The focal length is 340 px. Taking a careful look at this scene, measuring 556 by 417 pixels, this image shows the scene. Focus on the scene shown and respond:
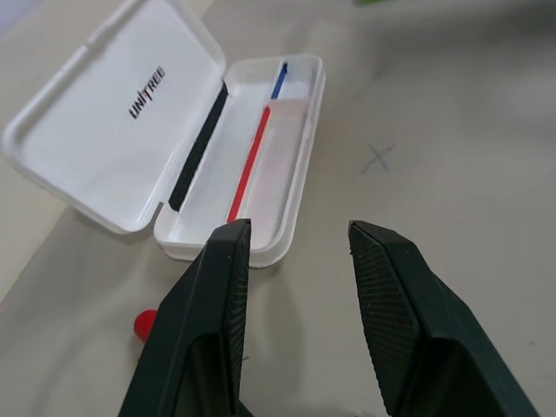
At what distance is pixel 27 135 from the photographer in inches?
6.61

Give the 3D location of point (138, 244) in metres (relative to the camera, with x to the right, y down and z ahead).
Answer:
(-0.102, 0.026, 0.249)

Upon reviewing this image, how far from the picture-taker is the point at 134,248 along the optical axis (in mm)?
248

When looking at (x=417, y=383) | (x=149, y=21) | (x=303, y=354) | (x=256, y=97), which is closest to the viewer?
(x=417, y=383)

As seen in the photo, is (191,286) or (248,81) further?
(248,81)

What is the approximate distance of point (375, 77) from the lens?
28.5cm

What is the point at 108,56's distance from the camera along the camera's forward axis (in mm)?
208

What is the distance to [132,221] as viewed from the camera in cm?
21.5

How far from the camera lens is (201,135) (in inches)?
10.66

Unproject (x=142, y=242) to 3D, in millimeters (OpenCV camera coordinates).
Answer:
(-98, 24, 249)

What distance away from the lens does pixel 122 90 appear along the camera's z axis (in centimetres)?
21.5

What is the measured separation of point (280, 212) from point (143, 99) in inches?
4.68

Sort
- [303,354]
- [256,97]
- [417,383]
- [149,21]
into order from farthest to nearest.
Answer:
[256,97]
[149,21]
[303,354]
[417,383]

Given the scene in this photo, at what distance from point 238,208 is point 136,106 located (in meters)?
0.10

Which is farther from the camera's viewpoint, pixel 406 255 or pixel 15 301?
pixel 15 301

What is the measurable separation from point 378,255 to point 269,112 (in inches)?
9.06

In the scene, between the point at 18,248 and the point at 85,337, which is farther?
the point at 18,248

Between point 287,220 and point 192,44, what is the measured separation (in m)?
0.17

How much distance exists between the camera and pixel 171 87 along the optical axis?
251 mm

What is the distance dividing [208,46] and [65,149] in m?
0.16

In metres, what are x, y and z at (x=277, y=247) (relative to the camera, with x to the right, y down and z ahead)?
(0.000, 0.022, 0.204)

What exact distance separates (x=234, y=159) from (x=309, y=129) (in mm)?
63

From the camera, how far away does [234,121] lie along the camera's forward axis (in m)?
0.29
